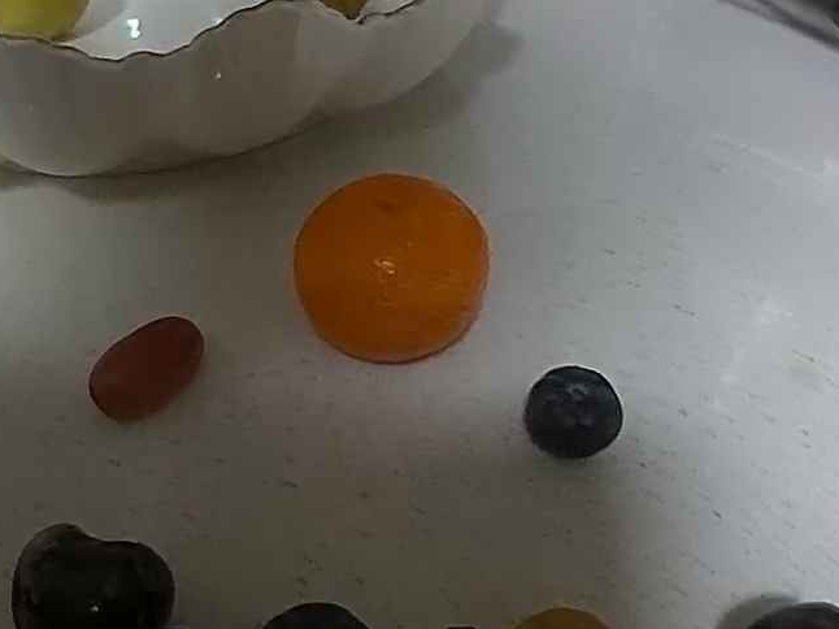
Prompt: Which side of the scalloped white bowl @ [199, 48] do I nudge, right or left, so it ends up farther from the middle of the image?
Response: right

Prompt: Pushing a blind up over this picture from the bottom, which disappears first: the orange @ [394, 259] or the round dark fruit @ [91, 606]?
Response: the round dark fruit

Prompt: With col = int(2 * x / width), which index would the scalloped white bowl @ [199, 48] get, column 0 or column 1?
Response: column 0

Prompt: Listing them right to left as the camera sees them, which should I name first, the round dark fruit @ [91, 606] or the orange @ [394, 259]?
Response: the orange

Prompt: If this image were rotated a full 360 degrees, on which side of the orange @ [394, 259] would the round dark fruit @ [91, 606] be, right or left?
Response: left

